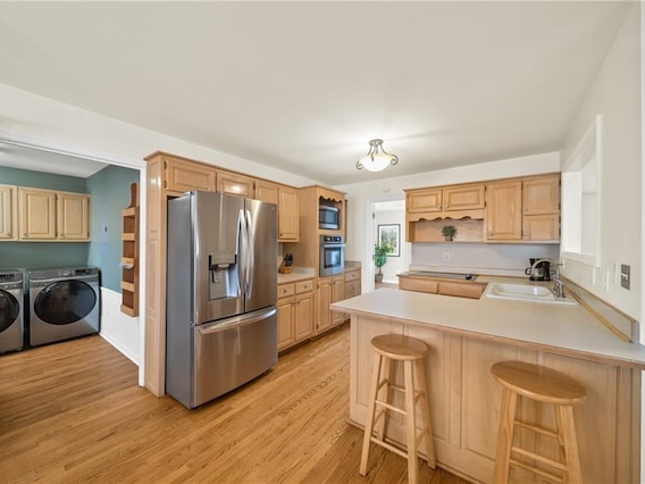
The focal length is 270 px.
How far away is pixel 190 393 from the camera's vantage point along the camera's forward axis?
2138 millimetres

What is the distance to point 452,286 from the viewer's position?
338 cm

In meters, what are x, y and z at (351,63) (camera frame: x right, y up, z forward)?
(0.17, 1.07, 1.61)

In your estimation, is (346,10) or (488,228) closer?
(346,10)

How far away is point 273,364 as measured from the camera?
110 inches

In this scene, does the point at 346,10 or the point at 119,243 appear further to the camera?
the point at 119,243

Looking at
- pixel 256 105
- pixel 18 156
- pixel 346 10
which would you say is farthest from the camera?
pixel 18 156

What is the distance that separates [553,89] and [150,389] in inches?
161

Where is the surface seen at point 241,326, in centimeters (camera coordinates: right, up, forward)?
(-75, -78, 244)

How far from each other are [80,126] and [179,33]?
1.43m

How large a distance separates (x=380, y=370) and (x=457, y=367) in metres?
0.45

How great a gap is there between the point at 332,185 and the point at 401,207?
3479 mm

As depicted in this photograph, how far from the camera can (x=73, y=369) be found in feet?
9.11

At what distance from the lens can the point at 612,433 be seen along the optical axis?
4.07 feet

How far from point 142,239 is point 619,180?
11.2 feet

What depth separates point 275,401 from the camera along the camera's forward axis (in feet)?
7.52

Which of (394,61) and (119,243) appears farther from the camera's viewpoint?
(119,243)

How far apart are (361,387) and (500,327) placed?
1.06m

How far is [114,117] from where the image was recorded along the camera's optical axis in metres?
2.27

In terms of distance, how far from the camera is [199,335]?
2146 mm

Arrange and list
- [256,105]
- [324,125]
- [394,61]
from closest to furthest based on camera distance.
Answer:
1. [394,61]
2. [256,105]
3. [324,125]

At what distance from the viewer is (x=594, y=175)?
1991 millimetres

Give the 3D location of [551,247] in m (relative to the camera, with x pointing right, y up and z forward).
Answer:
(2.80, -0.06, 3.36)
